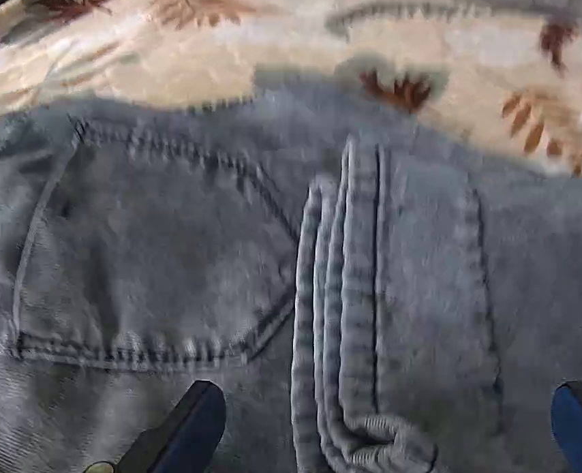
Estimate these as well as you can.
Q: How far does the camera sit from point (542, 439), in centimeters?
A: 12.9 centimeters
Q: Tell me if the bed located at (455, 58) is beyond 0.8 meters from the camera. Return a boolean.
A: false
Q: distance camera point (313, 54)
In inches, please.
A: 12.4 inches
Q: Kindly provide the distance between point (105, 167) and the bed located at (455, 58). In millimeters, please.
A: 297 millimeters
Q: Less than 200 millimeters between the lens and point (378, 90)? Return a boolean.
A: false
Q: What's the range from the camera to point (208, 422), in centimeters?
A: 10.0 centimeters
